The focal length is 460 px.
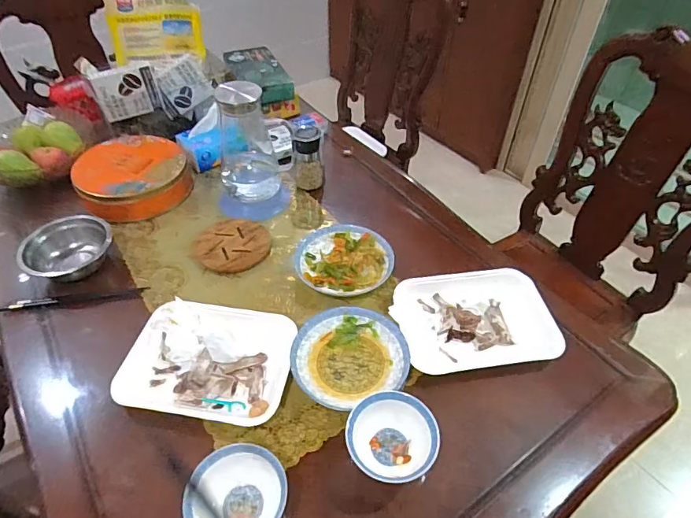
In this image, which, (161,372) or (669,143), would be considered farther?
(669,143)

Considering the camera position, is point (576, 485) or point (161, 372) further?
point (161, 372)

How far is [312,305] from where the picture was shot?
809mm

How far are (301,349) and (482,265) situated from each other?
0.395m

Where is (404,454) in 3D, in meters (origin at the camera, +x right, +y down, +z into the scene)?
(0.078, 0.258, 0.602)

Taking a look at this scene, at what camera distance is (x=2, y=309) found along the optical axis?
2.577 ft

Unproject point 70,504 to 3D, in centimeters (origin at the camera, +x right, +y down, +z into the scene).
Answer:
(-34.5, 30.7, 57.1)

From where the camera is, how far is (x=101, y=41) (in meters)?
1.410

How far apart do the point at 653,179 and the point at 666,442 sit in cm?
98.4

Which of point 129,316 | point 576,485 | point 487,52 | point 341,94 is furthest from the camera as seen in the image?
point 487,52

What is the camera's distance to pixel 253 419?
0.644m

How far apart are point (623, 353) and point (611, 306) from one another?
0.636 meters

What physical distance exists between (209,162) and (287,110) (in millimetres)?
303

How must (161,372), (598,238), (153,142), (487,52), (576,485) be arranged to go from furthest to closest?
(487,52) → (598,238) → (153,142) → (161,372) → (576,485)

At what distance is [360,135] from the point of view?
1.734 m

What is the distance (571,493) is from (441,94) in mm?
2189

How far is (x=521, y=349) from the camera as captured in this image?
726 millimetres

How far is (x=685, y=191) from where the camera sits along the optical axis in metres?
1.083

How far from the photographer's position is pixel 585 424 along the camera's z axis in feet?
2.167

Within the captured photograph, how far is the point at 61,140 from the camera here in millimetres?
1082

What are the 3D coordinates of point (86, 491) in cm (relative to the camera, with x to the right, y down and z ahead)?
(-33.2, 29.8, 58.5)

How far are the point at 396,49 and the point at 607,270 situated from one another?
3.296ft

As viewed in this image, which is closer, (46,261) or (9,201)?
(46,261)
